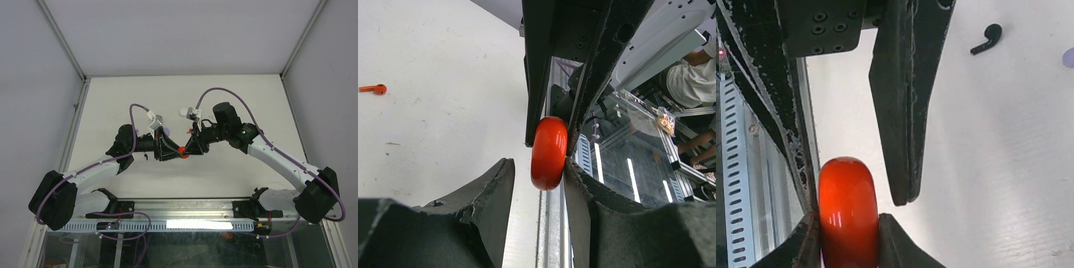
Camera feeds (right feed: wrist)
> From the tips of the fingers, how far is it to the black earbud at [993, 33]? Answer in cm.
It measures 27.0 cm.
